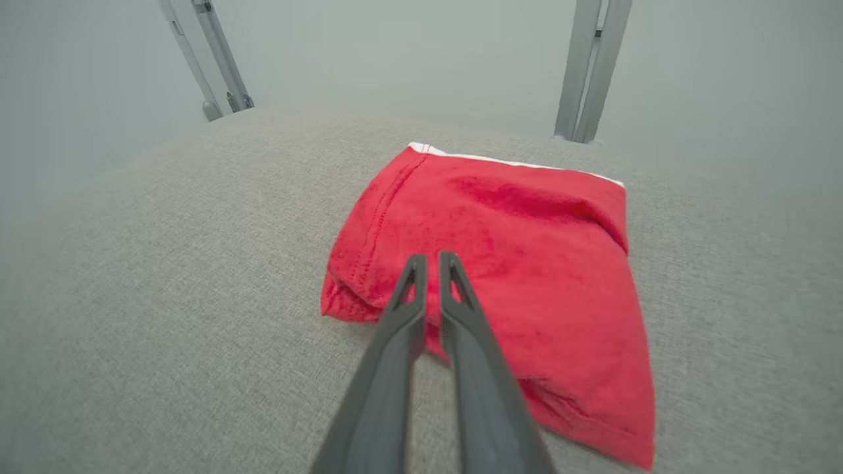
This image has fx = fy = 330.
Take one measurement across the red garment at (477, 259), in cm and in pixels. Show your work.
Real size ≈ 15.6 cm
Edges: (353, 206), (644, 332)
Apparent size = √((644 - 353)² + (332 - 206)²) = 317 px
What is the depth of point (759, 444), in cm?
12.7
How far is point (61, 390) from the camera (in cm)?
19.0
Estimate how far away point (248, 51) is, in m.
0.936
